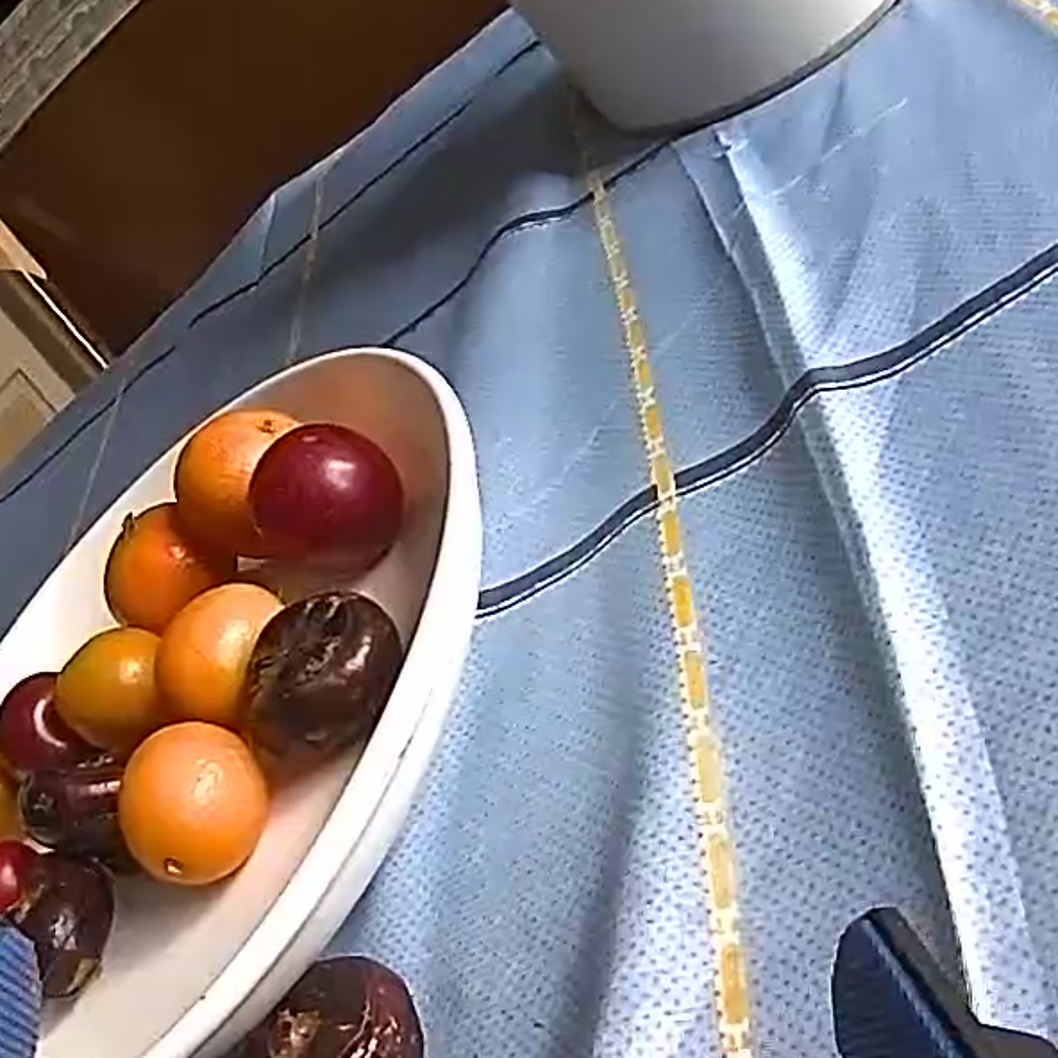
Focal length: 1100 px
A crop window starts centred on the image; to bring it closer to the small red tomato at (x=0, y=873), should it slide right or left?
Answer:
left
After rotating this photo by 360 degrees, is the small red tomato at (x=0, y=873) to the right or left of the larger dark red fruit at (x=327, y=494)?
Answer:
left
